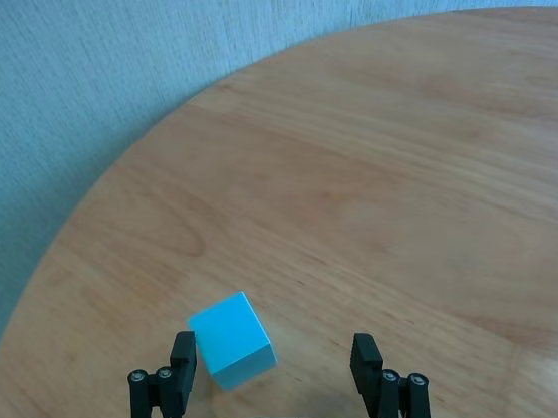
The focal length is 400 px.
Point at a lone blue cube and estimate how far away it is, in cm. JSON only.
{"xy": [231, 339], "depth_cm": 17.5}
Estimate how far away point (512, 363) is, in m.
0.180
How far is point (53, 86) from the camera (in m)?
0.283
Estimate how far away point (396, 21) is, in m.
0.344
